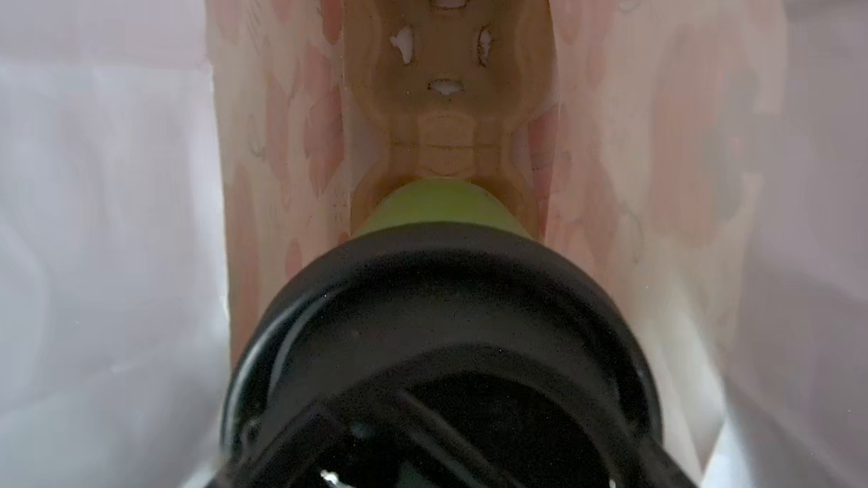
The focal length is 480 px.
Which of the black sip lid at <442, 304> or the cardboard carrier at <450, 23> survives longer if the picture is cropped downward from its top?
The black sip lid.
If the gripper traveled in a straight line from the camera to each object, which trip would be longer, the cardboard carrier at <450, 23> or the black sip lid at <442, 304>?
The cardboard carrier.
